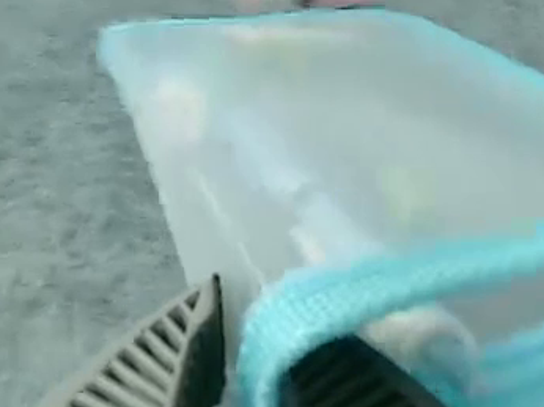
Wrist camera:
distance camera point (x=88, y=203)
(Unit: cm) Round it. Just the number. 23
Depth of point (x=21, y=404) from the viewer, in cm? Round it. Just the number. 20
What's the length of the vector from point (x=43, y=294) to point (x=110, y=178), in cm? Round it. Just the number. 5
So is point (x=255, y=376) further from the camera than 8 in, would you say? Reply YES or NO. NO
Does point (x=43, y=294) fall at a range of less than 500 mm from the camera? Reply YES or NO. YES
